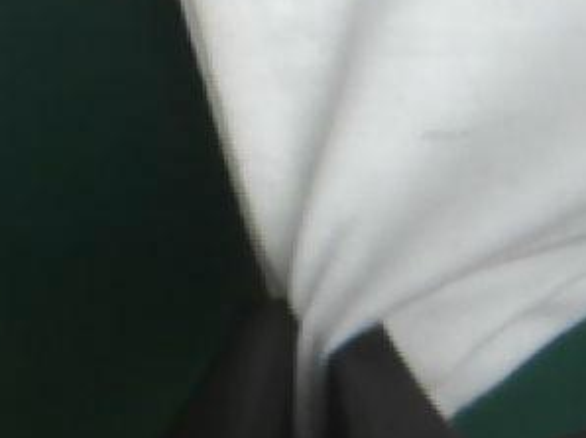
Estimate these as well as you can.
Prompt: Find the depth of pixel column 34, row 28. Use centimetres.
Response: 15.6 centimetres

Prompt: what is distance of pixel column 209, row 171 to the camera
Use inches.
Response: 6.5 inches

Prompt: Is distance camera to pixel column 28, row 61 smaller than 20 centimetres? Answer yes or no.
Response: yes

